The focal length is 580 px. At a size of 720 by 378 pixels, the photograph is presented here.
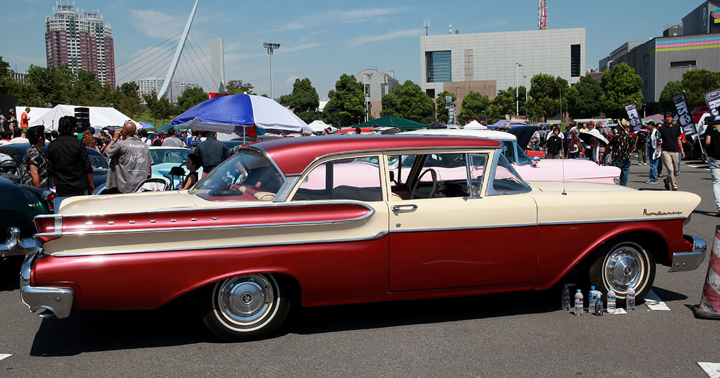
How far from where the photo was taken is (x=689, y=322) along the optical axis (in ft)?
15.6

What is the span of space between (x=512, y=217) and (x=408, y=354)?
1.41 metres

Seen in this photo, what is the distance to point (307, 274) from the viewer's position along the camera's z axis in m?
4.28

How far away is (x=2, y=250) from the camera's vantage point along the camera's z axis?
18.1 feet

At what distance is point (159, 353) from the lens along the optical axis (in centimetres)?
411

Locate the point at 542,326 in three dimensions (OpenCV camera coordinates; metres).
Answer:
(1.47, 1.11, 4.66)

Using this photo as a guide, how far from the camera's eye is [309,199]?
4387mm

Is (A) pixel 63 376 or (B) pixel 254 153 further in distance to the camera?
(B) pixel 254 153

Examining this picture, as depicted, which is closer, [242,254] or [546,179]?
[242,254]

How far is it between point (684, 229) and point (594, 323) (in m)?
5.34

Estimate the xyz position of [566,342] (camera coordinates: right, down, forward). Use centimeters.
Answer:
(153, 114, 431)

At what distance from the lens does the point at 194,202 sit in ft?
14.3

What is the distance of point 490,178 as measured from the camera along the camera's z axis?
4.81 m

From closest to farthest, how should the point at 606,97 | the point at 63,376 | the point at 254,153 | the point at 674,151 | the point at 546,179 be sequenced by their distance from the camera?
the point at 63,376
the point at 254,153
the point at 546,179
the point at 674,151
the point at 606,97

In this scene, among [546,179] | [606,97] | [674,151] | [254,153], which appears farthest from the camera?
[606,97]

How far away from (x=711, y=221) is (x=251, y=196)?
8572mm

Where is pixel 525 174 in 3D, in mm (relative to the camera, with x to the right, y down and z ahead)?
(2882, -251, 10109)

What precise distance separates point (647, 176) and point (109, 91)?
58.7 metres

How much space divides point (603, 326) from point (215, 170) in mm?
3480

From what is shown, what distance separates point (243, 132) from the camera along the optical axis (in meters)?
13.1

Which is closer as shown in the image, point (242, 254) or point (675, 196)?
point (242, 254)

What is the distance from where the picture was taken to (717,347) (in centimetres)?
420

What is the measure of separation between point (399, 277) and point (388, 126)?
24905 mm
